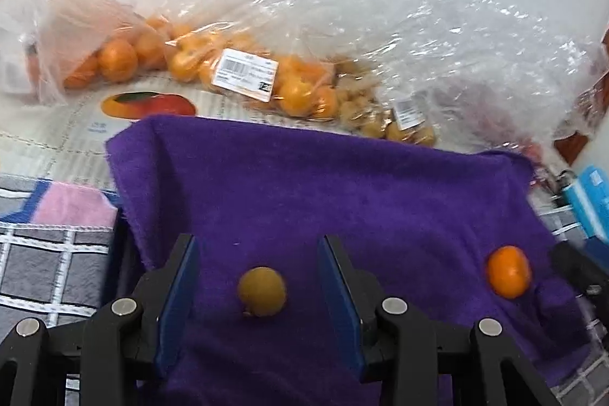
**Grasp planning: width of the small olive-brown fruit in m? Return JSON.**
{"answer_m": 0.024}

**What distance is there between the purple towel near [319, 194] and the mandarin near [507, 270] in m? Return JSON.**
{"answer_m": 0.154}

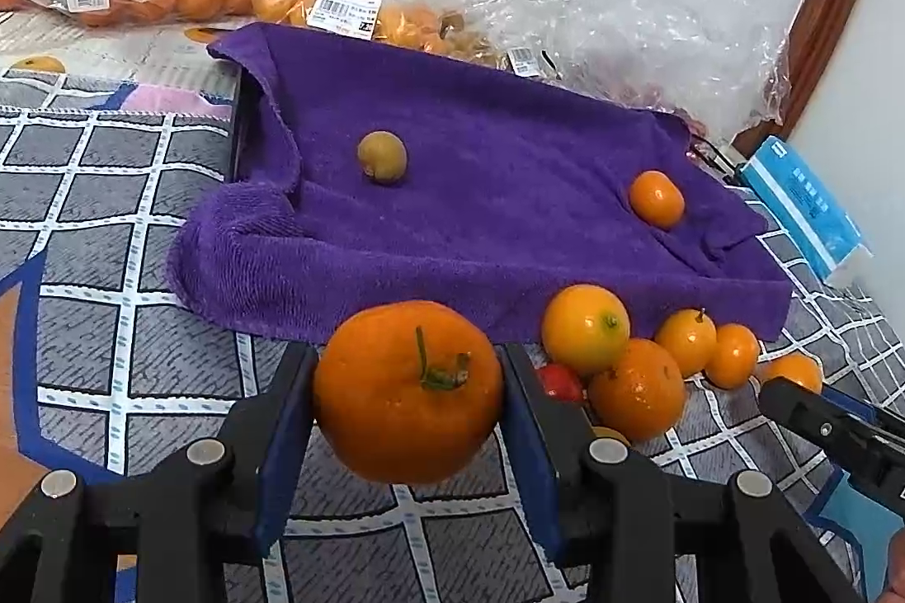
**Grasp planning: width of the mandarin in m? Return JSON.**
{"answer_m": 0.039}

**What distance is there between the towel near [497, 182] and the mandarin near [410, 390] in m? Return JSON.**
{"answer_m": 0.212}

